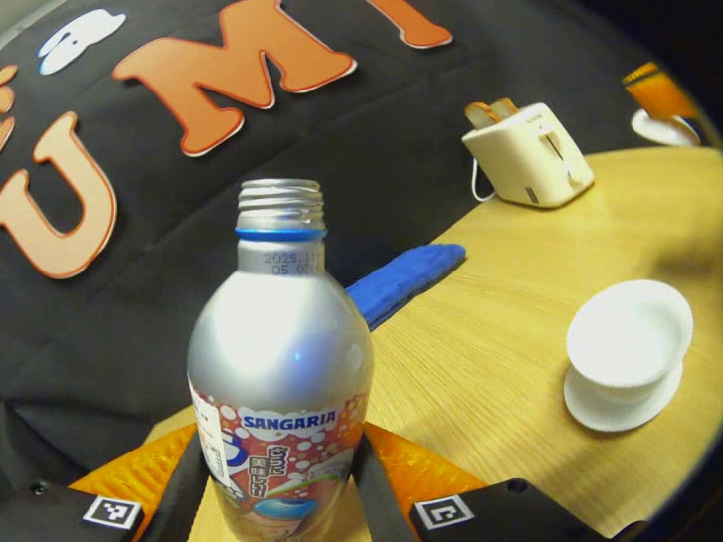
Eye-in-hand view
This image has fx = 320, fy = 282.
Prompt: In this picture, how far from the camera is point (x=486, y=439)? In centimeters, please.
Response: 18.0 cm

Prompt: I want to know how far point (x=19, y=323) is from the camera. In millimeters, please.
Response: 333 mm

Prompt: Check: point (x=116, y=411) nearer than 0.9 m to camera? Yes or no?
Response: yes

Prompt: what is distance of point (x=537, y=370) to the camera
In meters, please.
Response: 0.212 m

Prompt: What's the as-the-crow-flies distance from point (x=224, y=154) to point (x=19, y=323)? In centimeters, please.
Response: 55.1 cm

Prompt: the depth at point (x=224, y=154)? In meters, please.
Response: 0.425 m

